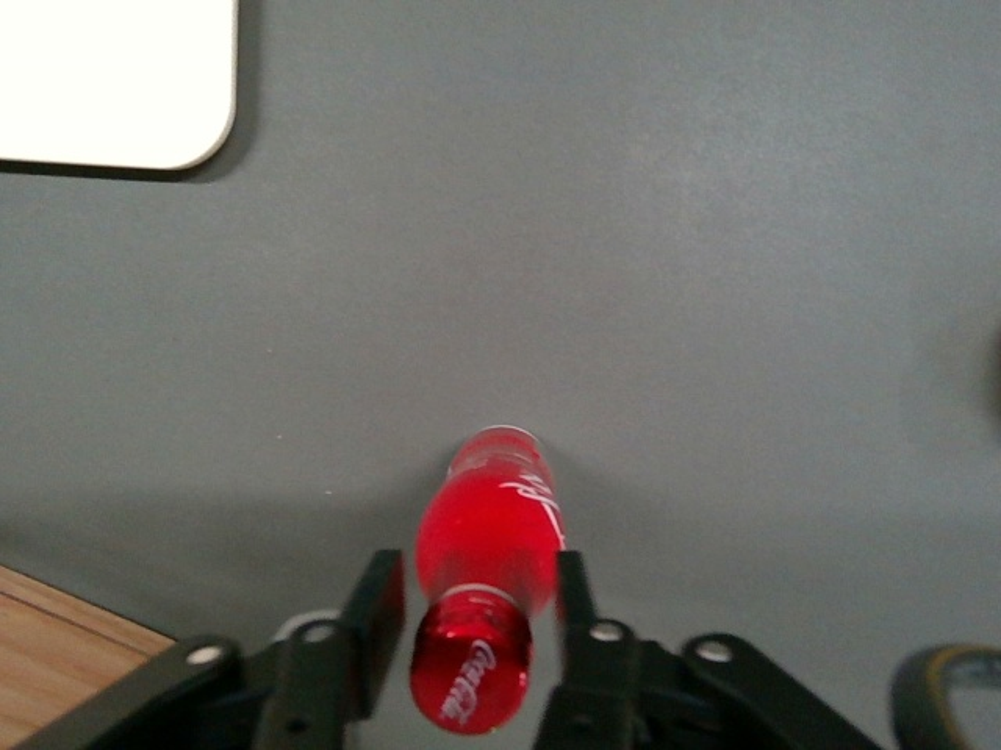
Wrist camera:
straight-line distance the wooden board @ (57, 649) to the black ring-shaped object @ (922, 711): 40.3 cm
